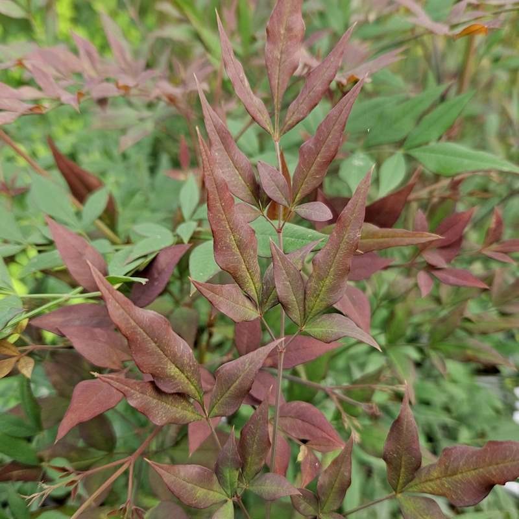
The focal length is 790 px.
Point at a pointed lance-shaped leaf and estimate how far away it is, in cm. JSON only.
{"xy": [229, 231], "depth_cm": 23.6}
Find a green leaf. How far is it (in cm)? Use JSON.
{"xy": [289, 237], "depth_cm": 26.6}
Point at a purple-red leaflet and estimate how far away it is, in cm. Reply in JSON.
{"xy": [152, 342], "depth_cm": 22.8}
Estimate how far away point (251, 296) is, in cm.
24.6
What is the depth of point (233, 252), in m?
0.238
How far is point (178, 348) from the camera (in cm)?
23.3
